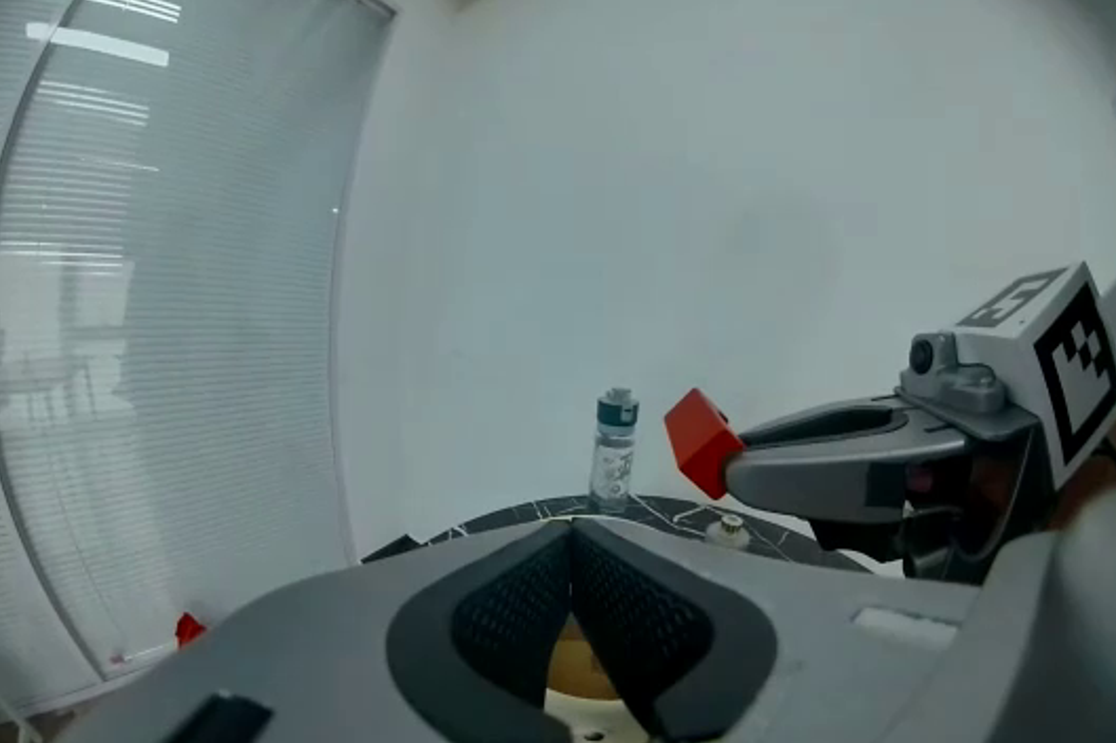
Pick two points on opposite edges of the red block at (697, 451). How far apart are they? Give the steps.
Actual span ≈ 3.0 cm
Edges: (679, 470), (727, 422)
Apparent span = √((727 - 679)² + (470 - 422)²) = 68 px
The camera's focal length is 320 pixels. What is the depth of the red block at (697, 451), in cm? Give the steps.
Depth = focal length · actual span / apparent span = 320 · 3.0 / 68 = 14.1 cm
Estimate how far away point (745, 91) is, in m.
0.621
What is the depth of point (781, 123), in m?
0.595
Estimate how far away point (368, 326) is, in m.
1.036
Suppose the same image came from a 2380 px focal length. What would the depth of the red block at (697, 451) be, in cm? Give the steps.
Depth = focal length · actual span / apparent span = 2380 · 3.0 / 68 = 105.0 cm
